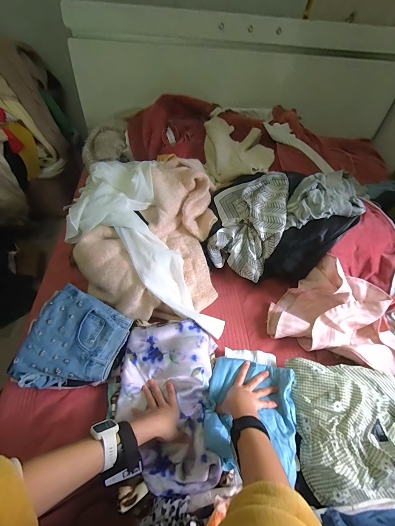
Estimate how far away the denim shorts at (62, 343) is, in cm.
61.9
